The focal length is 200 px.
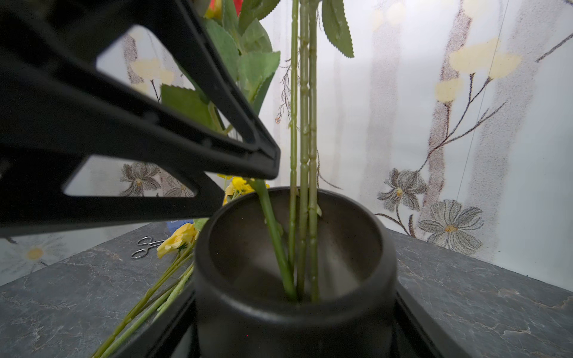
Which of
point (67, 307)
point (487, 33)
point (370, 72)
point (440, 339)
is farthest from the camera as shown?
point (370, 72)

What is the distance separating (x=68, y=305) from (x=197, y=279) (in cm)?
39.8

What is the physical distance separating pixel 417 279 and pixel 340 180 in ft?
0.81

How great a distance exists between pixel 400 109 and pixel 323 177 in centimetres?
22.8

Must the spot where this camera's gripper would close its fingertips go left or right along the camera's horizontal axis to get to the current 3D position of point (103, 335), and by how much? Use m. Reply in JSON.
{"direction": "left", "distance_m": 0.236}

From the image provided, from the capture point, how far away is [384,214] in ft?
1.53

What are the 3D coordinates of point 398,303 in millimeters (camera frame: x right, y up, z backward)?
(40, -45, -75)

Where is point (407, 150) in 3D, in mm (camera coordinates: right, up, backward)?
(242, 45, -419)

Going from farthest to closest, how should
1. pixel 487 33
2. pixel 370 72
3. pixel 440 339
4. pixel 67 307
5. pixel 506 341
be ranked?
pixel 370 72, pixel 487 33, pixel 67 307, pixel 506 341, pixel 440 339

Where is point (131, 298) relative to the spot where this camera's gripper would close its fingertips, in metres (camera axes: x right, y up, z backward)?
(-0.239, -0.123, -0.206)

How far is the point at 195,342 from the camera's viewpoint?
0.238ft

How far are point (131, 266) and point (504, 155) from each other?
66.5cm

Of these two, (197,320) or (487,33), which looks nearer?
(197,320)

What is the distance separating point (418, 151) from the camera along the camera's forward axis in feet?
1.34

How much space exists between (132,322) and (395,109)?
21.41 inches

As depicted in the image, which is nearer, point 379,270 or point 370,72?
point 379,270

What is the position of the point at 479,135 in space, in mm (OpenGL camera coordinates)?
(328, 62, -351)

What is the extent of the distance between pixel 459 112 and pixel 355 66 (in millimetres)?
212

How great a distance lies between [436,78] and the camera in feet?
1.21

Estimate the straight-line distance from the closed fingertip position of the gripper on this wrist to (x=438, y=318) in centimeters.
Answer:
29.9

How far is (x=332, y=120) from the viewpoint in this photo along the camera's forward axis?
19.62 inches

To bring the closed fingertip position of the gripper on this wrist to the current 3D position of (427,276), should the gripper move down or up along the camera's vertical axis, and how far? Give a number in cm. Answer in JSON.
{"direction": "down", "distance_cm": 11.2}

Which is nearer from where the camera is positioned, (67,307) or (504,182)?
(67,307)

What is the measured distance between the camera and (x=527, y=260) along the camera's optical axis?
33.7 cm

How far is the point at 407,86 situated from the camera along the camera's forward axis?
1.301 feet

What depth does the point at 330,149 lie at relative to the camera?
0.52 metres

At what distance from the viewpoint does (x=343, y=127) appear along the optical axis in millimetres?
485
